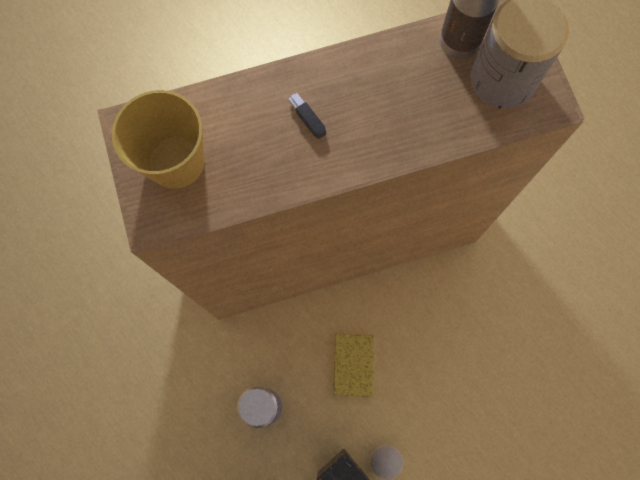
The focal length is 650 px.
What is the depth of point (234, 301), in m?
1.09
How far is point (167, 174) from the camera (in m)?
0.63
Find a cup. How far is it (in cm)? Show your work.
Position in the image: (160, 138)
Edges: (158, 90), (158, 183)
Size in the image = 183 - 90 = 93 px
True size ≈ 9.3 cm
Distance = focal length · true size / size in the image = 650 · 9.3 / 93 = 65.0 cm
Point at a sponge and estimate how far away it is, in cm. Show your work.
Position in the image: (354, 365)
Edges: (353, 334), (353, 395)
Size in the image = 395 - 334 = 61 px
True size ≈ 10.8 cm
Distance = focal length · true size / size in the image = 650 · 10.8 / 61 = 115.1 cm
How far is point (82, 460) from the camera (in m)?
1.16
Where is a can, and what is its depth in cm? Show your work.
Position in the image: (259, 407)
Edges: (237, 407), (281, 407)
Size in the image = 281 - 237 = 44 px
True size ≈ 7.2 cm
Distance = focal length · true size / size in the image = 650 · 7.2 / 44 = 106.4 cm
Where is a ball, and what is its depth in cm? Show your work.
Position in the image: (386, 462)
Edges: (374, 450), (398, 474)
Size in the image = √((398 - 374)² + (474 - 450)²) = 34 px
True size ≈ 5.5 cm
Distance = focal length · true size / size in the image = 650 · 5.5 / 34 = 105.1 cm
